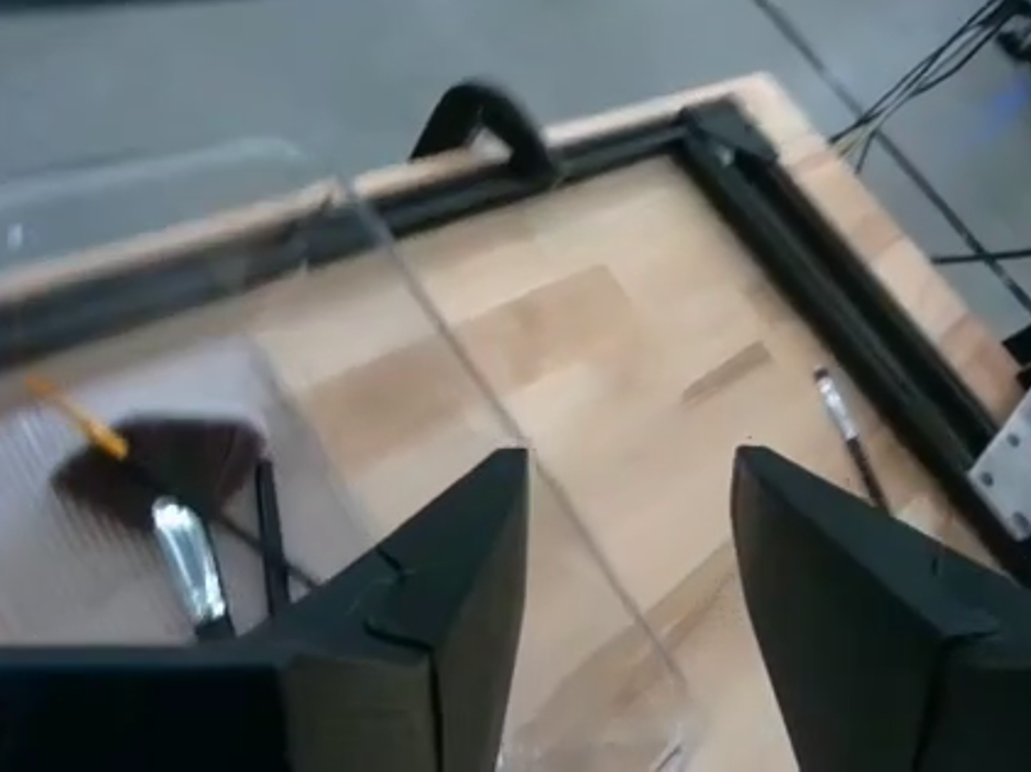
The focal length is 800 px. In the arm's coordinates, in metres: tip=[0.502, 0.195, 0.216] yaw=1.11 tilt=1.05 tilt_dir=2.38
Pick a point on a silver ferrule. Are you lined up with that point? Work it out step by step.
Silver ferrule: at (177, 525)
Going straight down, the gripper lands at: (306, 736)
Gap right in the image ≈ -0.059 m
Gap up in the image ≈ 0.060 m
Image right, in the arm's axes = (cos(yaw), sin(yaw)) = (cos(1.11), sin(1.11)) = (0.445, 0.896)
Image up, in the arm's axes = (-sin(yaw), cos(yaw)) = (-0.896, 0.445)
Move = gap right × image right + gap up × image up = -0.059 × (0.445, 0.896) + 0.060 × (-0.896, 0.445) = (-0.080, -0.026) m
New position = tip + move = (0.502, 0.195) + (-0.080, -0.026) = (0.422, 0.169) m
Length of the move = √((-0.080)² + (-0.026)²) = 0.084 m
Lined up (within 0.02 m)? 0.084 ≥ 0.02, so no
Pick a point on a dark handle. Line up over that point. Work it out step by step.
Dark handle: at (476, 109)
Going straight down, the gripper lands at: (306, 736)
Gap right in the image ≈ 0.030 m
Gap up in the image ≈ 0.316 m
Image right, in the arm's axes = (cos(yaw), sin(yaw)) = (cos(1.11), sin(1.11)) = (0.445, 0.896)
Image up, in the arm's axes = (-sin(yaw), cos(yaw)) = (-0.896, 0.445)
Move = gap right × image right + gap up × image up = 0.030 × (0.445, 0.896) + 0.316 × (-0.896, 0.445) = (-0.270, 0.167) m
New position = tip + move = (0.502, 0.195) + (-0.270, 0.167) = (0.232, 0.362) m
Length of the move = √((-0.270)² + 0.167²) = 0.317 m
Lined up to begin with (within 0.02 m)? 0.317 ≥ 0.02, so no
